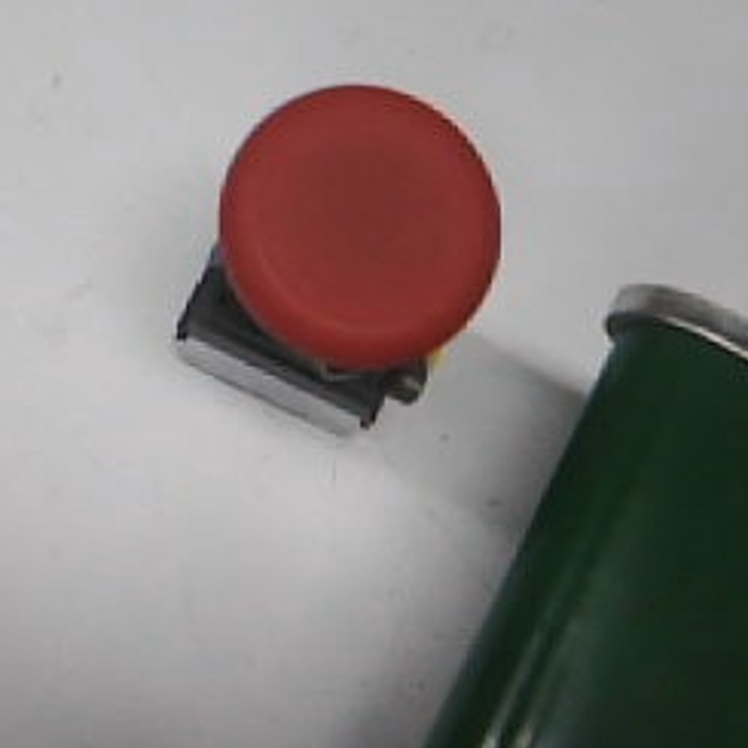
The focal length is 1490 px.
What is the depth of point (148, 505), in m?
0.26
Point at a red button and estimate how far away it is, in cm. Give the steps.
Location: (358, 203)
Endpoints: (360, 87), (360, 367)
Size in pixels = 367 - 87 = 280 px
Real size ≈ 3.8 cm
Depth = focal length × real size / size in pixels = 1490 × 3.8 / 280 = 20.2 cm
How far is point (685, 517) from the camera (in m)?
0.20
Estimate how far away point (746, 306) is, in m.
0.28
